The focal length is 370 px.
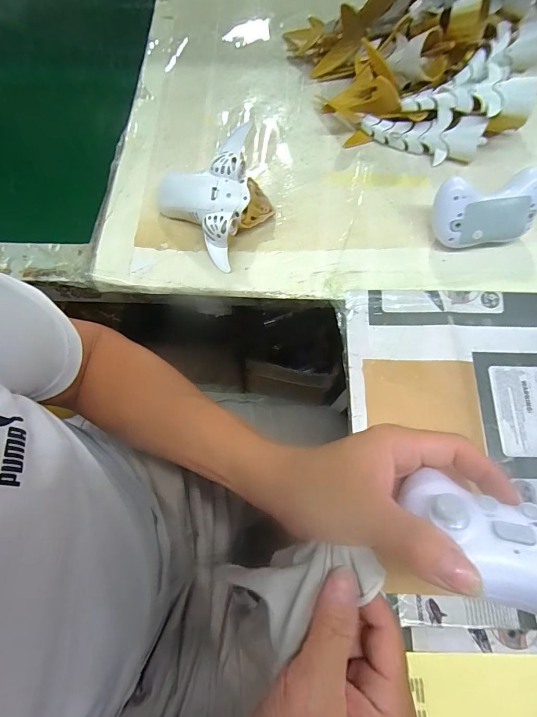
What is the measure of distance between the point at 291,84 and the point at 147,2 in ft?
1.05

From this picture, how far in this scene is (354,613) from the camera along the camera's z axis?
223mm

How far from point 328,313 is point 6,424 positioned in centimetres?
76.9

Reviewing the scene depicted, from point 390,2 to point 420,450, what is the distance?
1.830ft

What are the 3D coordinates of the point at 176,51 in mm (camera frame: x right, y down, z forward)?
(-137, -460, 541)

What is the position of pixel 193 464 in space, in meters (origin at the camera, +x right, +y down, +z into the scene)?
(-0.061, 0.085, 0.299)

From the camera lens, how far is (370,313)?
0.40 metres

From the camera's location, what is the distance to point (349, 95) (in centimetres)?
50.2

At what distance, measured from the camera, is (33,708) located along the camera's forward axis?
197 millimetres

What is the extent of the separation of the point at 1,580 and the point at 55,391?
6.21 inches

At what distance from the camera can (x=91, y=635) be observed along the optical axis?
9.54 inches

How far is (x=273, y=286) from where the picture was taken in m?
0.41

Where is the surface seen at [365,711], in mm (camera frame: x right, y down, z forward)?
(51, 185, 200)

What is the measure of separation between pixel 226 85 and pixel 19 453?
0.56m

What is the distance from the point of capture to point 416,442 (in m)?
0.24

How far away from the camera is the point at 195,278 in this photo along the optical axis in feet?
1.33

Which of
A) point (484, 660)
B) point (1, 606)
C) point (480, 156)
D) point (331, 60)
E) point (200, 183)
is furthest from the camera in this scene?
point (331, 60)

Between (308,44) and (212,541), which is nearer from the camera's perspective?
(212,541)

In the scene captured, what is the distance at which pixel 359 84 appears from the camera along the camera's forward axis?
49.6 cm

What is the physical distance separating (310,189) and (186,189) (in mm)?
155

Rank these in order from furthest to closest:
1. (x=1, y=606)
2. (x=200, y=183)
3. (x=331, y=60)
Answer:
(x=331, y=60)
(x=200, y=183)
(x=1, y=606)

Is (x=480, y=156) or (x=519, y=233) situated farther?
(x=480, y=156)

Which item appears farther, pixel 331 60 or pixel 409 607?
pixel 331 60
